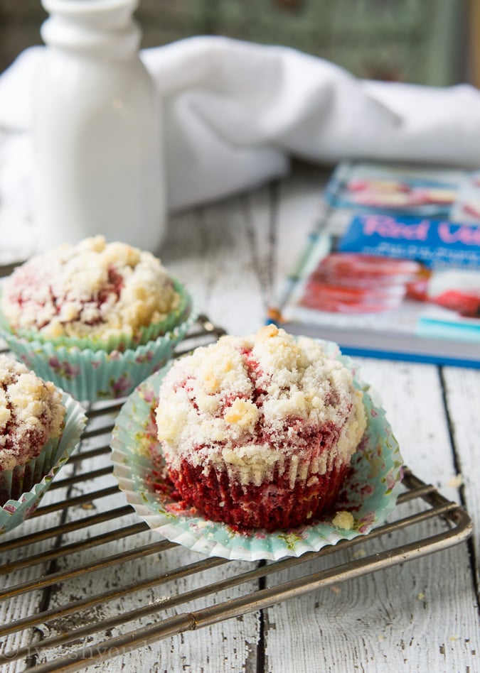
camera to the surface at column 246, row 497 distance pls
Answer: 45.5 centimeters or so.
Can you tell if the paper cupcake wrapper at column 254, row 546 is more than 20 centimeters away from the camera? Write 1 for yes and 0 for no.
Answer: 1
The paper cupcake wrapper at column 254, row 546 and the red velvet muffin at column 259, row 429: distance?
Answer: It comes to 4.1 centimeters.
